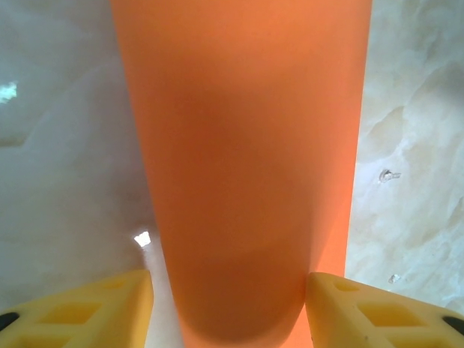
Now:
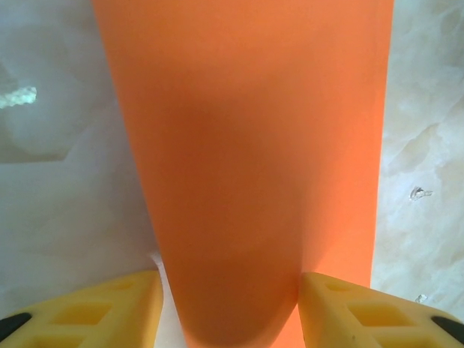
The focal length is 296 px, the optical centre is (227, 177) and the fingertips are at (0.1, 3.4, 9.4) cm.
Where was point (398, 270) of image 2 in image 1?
[370, 251]
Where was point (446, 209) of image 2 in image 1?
[414, 191]
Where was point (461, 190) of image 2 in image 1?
[429, 172]
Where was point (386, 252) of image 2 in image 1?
[358, 233]
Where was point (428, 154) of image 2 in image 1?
[394, 136]
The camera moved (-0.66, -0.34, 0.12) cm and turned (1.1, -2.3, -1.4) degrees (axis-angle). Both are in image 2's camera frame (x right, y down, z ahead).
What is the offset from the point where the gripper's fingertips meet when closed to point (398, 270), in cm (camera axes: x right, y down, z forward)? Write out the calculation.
Match in image 1: (370, 251)
Lens distortion: small
Corrected for the turn = (370, 251) rotated by (-1.1, 2.3, 1.4) degrees = (384, 262)
Disparity in x = 384 - 398 = -14 px
Pixels from centre = 384 - 227 = 157 px
Depth = (focal length * move right - pixels from centre * move ahead) / disparity = (296 * (-0.66) - 157 * 0.12) / (-14) = (-195.36 - 18.84) / (-14) = -214.2 / (-14) = 15.3 cm
Right of the camera ≈ 9.0 cm
Down from the camera ≈ 4.9 cm
From the fingertips = (right, down, depth) - fingertips = (9.0, 4.9, 15.3) - (0.1, 3.4, 9.4) = (8.9, 1.5, 5.9) cm
Would the fingertips close on that exact spot? no
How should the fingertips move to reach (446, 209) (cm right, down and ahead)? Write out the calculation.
Match in image 1: (414, 191)
Lens distortion: small, but the point shifts too little to triangulate reliably
Depth ≈ 14.2 cm
Right of the camera ≈ 10.7 cm
Down from the camera ≈ 1.6 cm
From the fingertips = (right, down, depth) - fingertips = (10.7, 1.6, 14.2) - (0.1, 3.4, 9.4) = (10.6, -1.8, 4.8) cm
Would the fingertips close on that exact spot? no
